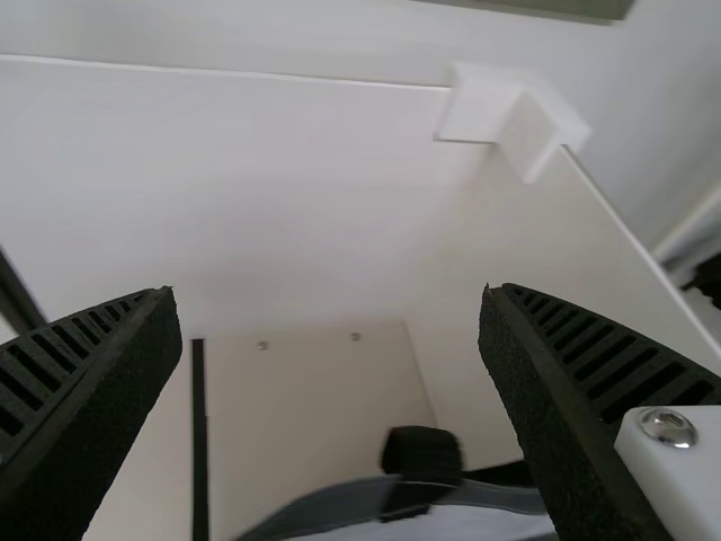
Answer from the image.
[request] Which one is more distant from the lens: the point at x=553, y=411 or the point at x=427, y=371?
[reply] The point at x=427, y=371 lies farther out.
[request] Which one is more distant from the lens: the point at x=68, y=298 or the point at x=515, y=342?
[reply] The point at x=68, y=298 lies farther out.
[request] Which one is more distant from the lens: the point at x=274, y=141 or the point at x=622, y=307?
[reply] The point at x=274, y=141 lies farther out.
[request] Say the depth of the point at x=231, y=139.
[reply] Somewhere near 38.8cm.
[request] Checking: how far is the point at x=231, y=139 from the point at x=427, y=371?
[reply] Approximately 41.9cm.
